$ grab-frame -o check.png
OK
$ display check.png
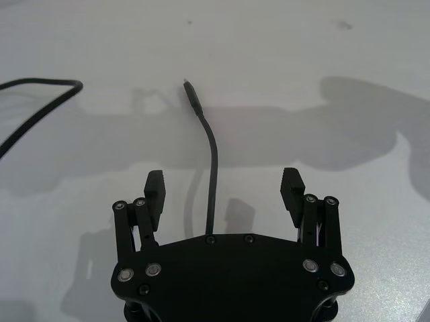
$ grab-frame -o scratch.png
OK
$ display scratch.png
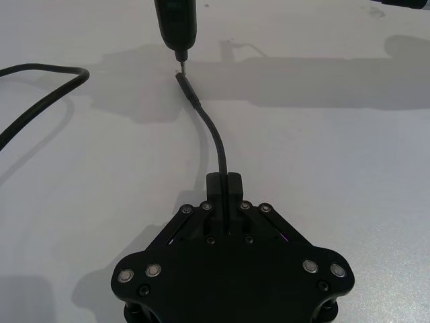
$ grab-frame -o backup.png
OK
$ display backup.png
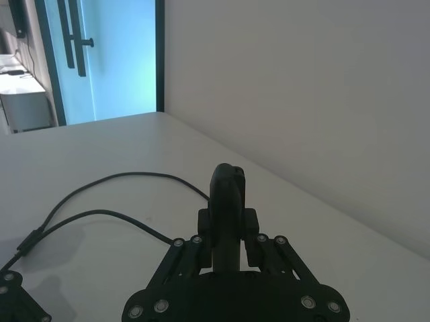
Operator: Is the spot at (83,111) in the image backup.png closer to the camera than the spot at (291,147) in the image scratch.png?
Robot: No.
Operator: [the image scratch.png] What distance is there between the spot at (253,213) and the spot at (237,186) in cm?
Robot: 2.2
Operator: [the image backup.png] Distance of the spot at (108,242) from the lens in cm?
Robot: 29.6
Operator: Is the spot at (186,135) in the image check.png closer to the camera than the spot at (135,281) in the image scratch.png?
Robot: No.
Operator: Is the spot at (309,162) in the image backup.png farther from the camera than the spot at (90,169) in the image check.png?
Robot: Yes.
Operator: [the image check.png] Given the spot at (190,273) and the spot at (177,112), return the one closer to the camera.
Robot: spot at (190,273)
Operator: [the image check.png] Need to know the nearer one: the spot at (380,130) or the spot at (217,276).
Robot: spot at (217,276)
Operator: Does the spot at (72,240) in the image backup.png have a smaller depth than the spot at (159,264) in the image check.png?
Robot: No.
